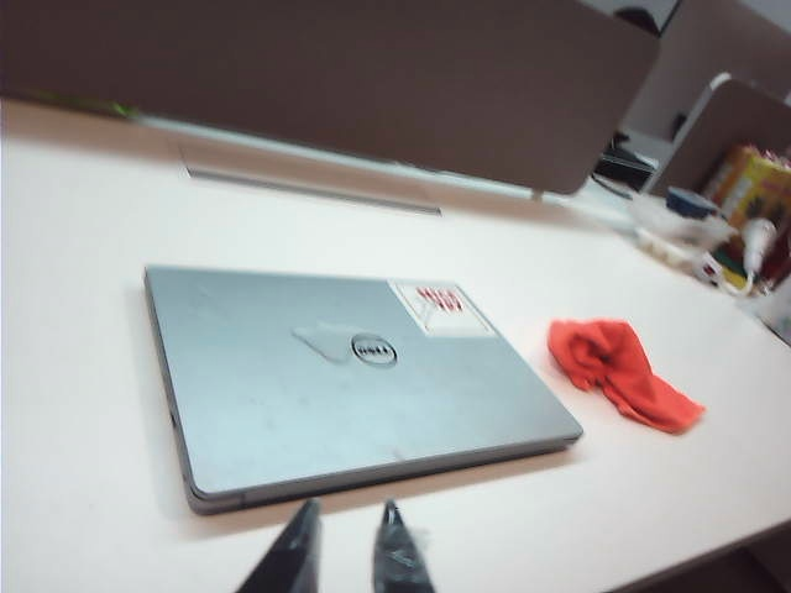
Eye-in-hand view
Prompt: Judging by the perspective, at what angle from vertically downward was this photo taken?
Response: About 61 degrees.

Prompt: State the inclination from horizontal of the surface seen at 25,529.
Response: About 0 degrees.

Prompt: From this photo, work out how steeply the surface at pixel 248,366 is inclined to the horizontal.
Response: About 0 degrees.

